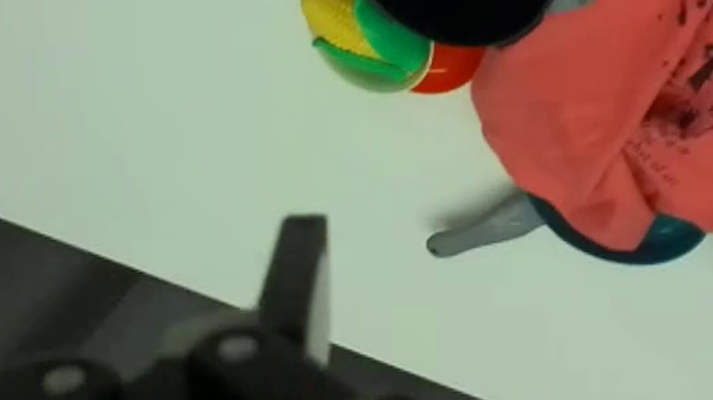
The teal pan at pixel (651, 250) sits 59.8cm from the camera.
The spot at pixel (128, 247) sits 89.8cm from the camera.
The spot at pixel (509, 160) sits 59.1cm from the camera.
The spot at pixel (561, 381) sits 74.3cm from the camera.
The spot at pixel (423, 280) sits 74.4cm from the camera.
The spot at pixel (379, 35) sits 54.6cm from the camera.
